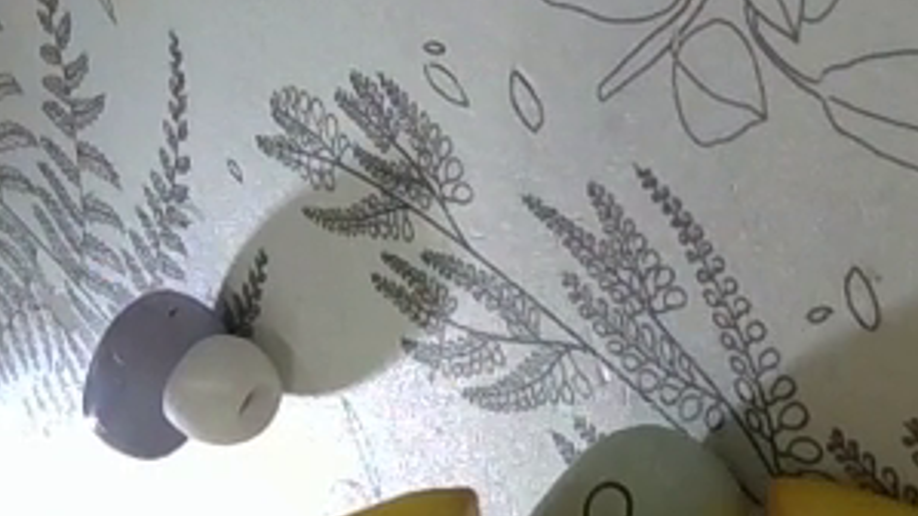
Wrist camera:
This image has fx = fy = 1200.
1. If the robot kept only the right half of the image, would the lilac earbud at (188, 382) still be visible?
No.
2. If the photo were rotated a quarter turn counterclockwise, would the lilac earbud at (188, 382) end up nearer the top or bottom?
Bottom.
